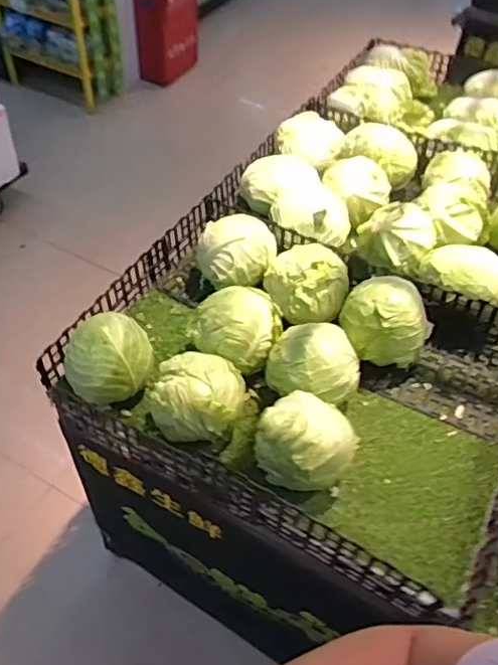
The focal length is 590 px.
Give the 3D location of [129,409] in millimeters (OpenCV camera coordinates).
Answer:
(-196, 127, 956)

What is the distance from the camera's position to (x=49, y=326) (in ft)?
6.280

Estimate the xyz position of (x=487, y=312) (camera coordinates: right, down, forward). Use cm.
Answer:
(38.4, -3.2, 96.0)

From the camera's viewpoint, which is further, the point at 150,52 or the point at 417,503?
the point at 150,52

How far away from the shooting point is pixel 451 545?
0.798 metres

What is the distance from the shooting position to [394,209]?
1114 millimetres

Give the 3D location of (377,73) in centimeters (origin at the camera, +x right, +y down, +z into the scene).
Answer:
(30.7, -61.8, 141.4)

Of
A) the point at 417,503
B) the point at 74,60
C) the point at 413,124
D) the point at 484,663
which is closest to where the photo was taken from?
the point at 484,663

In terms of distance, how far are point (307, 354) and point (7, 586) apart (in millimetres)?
1072

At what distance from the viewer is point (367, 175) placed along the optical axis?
1188mm

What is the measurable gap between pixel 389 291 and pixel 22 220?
1.772 m

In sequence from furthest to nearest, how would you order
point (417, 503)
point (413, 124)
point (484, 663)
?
point (413, 124), point (417, 503), point (484, 663)

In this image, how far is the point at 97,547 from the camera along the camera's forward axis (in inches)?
60.32

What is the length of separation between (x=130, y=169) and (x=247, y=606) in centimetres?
170.0

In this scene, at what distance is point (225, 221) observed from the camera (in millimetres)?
1076

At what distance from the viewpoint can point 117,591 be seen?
1.502 meters

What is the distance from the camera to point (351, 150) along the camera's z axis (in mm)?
1233

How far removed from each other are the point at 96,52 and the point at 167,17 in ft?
1.120

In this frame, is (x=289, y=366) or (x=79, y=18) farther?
(x=79, y=18)

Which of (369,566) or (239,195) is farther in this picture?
(239,195)

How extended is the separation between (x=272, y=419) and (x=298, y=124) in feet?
2.481

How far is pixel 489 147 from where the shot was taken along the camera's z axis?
121.3 centimetres

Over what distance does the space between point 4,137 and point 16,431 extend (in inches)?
40.16
